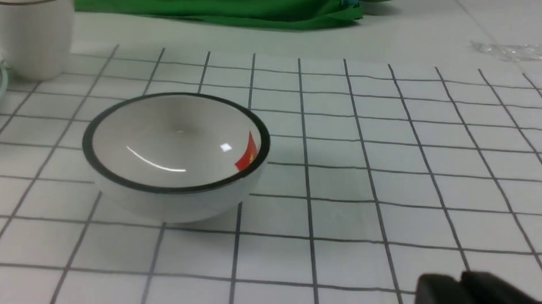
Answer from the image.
Input: In three-dimensional space, how far apart are the point at x=454, y=76 and the point at x=238, y=169?
Output: Approx. 31 centimetres
Input: Distance of the point at x=112, y=50 from the lens?
Output: Approx. 54 centimetres
Input: How far does the point at x=451, y=270 lie from the point of view of this shot?
Output: Approx. 32 centimetres
Input: depth of the point at x=238, y=169
Output: Approx. 35 centimetres
Input: From the camera's viewpoint, is the point at x=50, y=143 closer in than the point at x=454, y=288? Return a boolean.
Output: False
